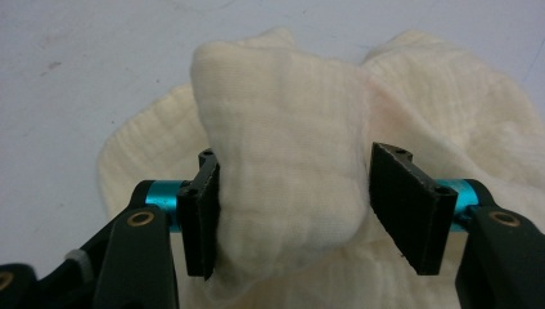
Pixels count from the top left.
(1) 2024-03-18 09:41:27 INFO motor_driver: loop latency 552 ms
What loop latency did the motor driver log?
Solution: 552 ms
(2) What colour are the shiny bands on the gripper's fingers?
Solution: The shiny bands are teal blue.
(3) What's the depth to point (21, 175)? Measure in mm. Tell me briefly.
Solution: The scene depth at point (21, 175) is 152mm.
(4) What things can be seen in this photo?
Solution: A cloth, gripper fingers and a pale surface
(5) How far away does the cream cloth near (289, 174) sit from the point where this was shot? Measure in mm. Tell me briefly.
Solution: The scene depth at the cream cloth near (289, 174) is 76mm.
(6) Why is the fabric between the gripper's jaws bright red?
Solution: The fabric isn't bright red; it is a pale cream colour.
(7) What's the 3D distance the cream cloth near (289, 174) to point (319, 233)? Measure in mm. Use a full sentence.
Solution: Measured point to point, the cream cloth near (289, 174) and point (319, 233) are 17mm apart.
